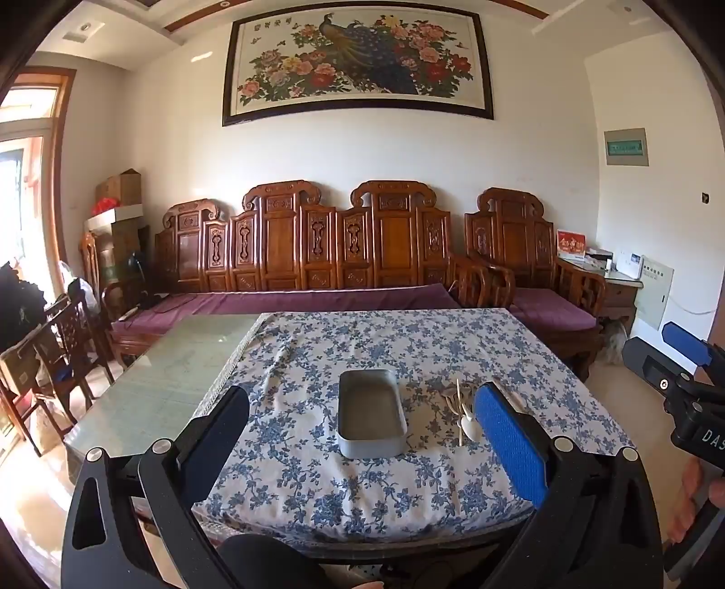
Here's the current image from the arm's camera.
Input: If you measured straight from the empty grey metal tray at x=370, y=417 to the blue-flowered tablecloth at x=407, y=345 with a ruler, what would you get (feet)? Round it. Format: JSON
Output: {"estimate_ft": 1}
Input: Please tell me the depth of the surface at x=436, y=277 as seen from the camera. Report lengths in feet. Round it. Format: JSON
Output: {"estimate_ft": 5}
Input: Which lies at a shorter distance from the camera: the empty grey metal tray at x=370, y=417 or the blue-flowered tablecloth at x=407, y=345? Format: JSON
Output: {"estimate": "empty grey metal tray"}
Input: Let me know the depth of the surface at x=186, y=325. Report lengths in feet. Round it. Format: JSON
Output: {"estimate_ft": 3}
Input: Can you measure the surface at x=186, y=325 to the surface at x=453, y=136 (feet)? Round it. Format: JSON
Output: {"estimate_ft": 6}
